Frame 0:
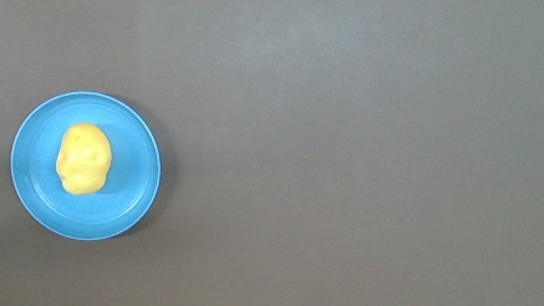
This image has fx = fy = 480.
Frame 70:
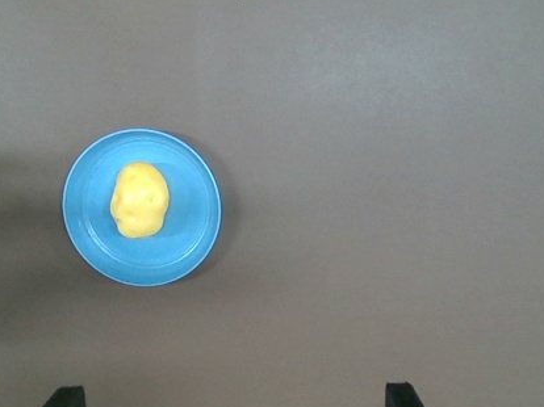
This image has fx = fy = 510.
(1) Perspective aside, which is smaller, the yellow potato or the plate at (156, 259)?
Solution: The yellow potato.
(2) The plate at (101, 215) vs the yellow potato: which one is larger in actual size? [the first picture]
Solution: The plate.
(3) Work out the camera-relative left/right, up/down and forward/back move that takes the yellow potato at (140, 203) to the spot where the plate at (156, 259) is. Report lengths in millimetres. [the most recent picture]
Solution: Right: 7 mm / down: 71 mm / forward: 56 mm.
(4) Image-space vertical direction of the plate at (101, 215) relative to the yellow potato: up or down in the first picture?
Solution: Down.
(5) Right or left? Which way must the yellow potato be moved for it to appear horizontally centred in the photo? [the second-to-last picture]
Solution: Right.
